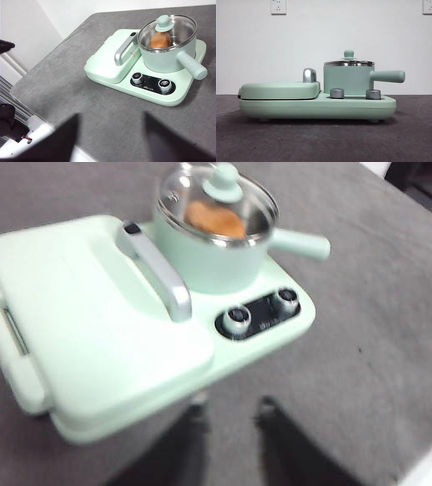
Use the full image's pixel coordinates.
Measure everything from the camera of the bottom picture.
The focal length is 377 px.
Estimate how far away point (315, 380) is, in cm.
51.0
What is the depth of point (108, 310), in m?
0.395
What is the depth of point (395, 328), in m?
0.618
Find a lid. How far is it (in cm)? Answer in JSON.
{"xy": [225, 179], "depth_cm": 44.1}
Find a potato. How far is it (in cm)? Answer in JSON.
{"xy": [215, 219], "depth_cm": 46.0}
